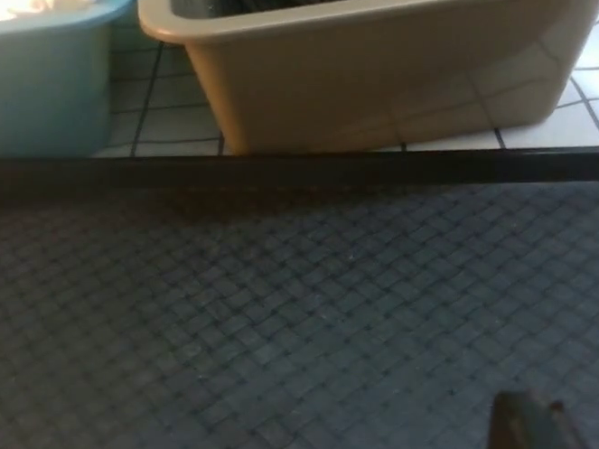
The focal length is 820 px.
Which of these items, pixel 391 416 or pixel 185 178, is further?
pixel 185 178

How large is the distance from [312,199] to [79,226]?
115 millimetres

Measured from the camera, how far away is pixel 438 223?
37.6cm

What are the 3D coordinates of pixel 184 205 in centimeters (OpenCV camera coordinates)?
(-5.7, -0.9, 40.6)

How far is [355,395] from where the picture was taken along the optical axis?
302 mm

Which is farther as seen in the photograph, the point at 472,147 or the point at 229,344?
the point at 472,147

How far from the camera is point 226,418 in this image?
0.980 ft

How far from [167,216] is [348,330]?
12.0 cm

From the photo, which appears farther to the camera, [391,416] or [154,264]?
[154,264]

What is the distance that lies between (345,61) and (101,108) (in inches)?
5.62

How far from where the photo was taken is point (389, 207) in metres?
0.389

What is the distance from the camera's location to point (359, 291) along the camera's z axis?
345 mm

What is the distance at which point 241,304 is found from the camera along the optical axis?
1.137ft

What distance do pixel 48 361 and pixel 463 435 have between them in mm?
166

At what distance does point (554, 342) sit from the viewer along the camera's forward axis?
12.32 inches

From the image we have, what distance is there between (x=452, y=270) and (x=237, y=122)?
13.2 cm

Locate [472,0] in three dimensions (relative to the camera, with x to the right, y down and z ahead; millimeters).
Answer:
(75, -98, 362)

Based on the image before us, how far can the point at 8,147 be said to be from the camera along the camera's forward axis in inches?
17.48

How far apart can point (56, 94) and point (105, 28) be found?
1.72 inches

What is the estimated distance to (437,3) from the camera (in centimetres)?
36.0

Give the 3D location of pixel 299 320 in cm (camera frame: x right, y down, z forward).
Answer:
(0.0, 3.9, 33.6)
